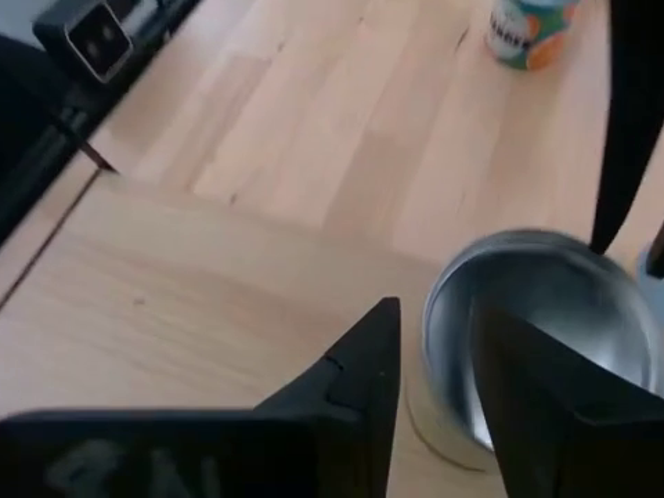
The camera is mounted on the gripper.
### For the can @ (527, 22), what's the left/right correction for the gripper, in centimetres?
8.7 centimeters to the right

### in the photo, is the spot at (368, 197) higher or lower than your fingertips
higher

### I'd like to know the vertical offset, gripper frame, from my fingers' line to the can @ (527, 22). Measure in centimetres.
9.5 centimeters up

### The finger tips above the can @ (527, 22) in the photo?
no

